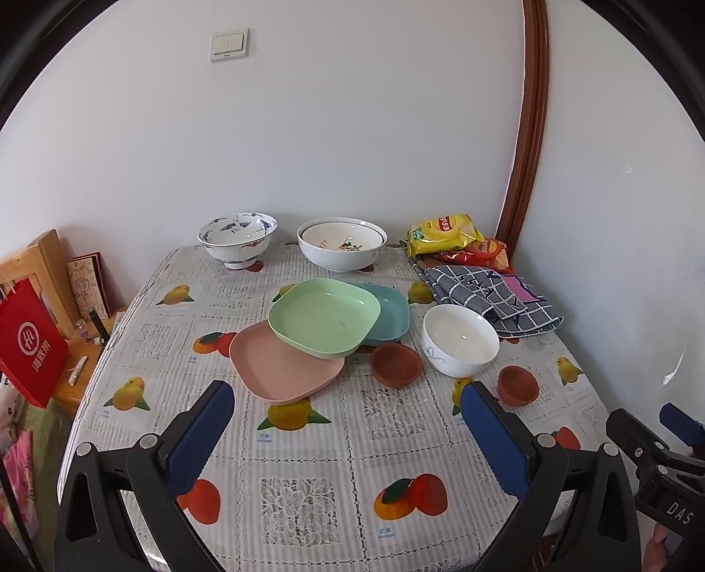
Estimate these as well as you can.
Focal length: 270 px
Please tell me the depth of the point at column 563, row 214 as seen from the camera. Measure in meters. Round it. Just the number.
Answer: 0.52
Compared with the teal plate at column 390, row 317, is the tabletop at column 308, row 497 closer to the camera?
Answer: Yep.
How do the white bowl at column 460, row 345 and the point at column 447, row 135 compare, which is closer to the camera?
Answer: white bowl at column 460, row 345
